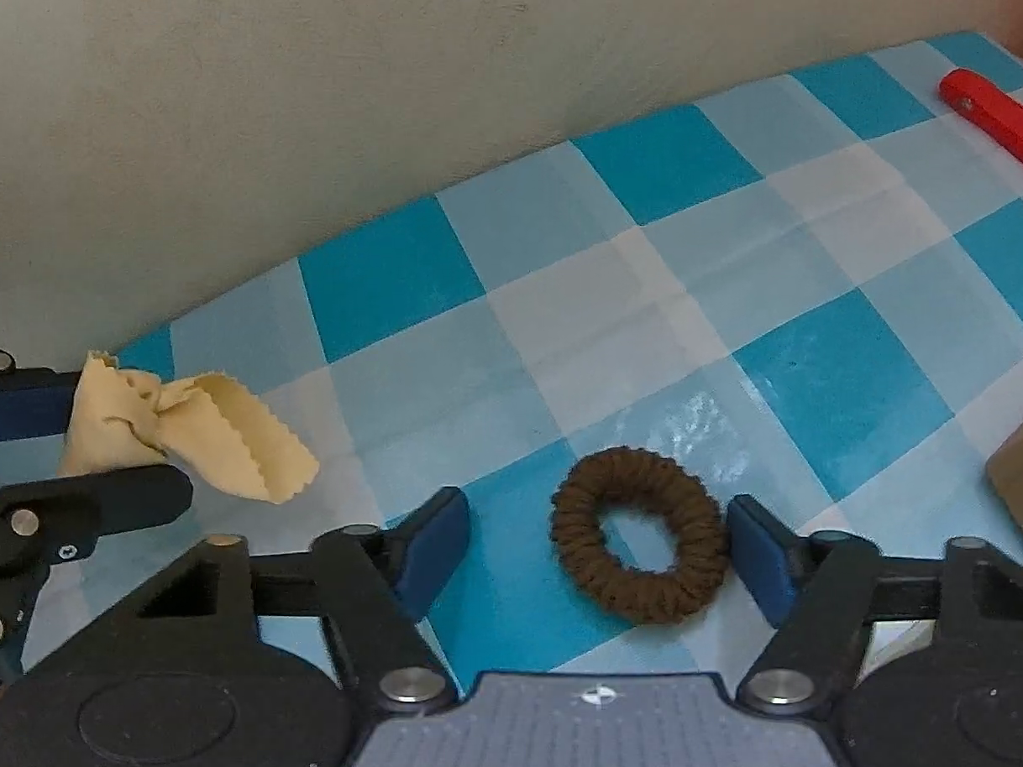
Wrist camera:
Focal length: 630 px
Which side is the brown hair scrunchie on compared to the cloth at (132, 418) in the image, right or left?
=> Right.
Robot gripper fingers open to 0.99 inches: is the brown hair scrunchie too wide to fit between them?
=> Yes.
